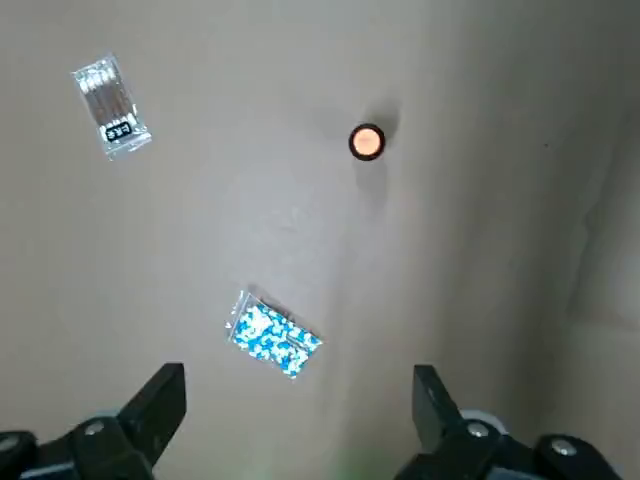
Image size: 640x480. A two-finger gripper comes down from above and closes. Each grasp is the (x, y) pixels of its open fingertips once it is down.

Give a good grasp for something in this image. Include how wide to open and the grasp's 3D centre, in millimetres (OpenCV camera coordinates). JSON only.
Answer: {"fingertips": [[341, 143], [392, 141]], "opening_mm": 63, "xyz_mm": [56, -128, 483]}

